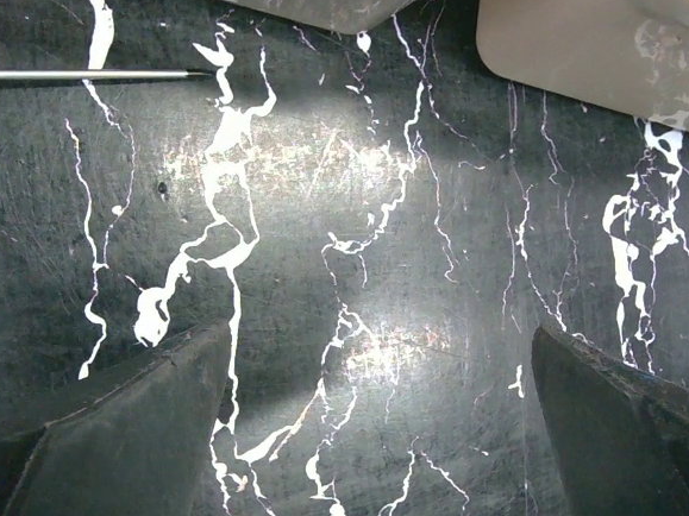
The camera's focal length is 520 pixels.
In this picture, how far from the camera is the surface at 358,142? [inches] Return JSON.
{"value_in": 8.1}
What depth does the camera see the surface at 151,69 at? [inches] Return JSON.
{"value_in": 7.1}
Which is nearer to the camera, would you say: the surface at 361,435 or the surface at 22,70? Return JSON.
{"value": "surface at 22,70"}
